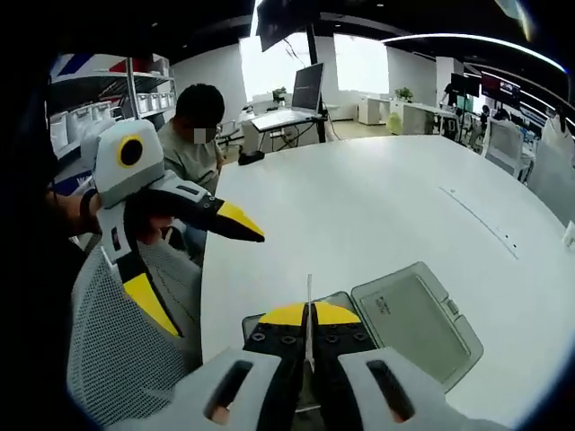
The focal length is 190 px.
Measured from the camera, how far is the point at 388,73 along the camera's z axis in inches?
142.98

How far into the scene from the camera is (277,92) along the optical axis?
7.786 ft

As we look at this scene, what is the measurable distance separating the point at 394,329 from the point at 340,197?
30.2 centimetres

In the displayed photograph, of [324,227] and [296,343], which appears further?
[324,227]

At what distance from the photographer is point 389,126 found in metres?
3.534

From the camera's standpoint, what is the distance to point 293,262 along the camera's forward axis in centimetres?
28.6

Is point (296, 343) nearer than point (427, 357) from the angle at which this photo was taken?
Yes

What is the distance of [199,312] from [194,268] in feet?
0.261

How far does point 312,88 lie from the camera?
0.694 m

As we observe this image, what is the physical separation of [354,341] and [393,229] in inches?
11.50

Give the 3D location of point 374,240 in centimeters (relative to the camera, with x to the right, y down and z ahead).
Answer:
(12.0, 3.6, 30.4)

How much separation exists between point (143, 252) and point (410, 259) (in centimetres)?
40.4

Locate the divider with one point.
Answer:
[309,296]

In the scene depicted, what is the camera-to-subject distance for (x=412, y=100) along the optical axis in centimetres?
373.4

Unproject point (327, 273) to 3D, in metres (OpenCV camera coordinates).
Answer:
(0.035, 0.078, 0.265)

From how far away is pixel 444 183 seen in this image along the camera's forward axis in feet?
1.390

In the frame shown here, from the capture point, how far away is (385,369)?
44 mm

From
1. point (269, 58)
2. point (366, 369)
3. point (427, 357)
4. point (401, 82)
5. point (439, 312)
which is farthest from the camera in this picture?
point (401, 82)
